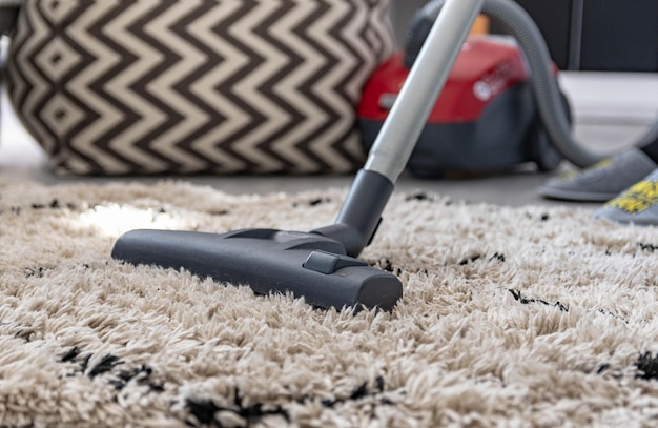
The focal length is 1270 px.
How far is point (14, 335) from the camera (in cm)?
108.5
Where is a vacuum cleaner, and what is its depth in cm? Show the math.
Pixel: (467, 109)
Endpoints: (364, 88), (570, 122)
Size in pixels = √((570 - 364)² + (122 - 88)²) = 209 px
Physical size ≈ 33.0 cm
Distance = focal length · physical size / size in pixels = 1270 · 33.0 / 209 = 200.5 cm
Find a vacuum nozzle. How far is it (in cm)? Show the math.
Pixel: (267, 265)
Endpoints: (118, 240), (402, 288)
Size in pixels = √((402 - 118)² + (288 - 240)²) = 288 px
Physical size ≈ 26.5 cm
Distance = focal length · physical size / size in pixels = 1270 · 26.5 / 288 = 116.9 cm
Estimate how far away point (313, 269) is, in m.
1.136
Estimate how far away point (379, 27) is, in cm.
208.9
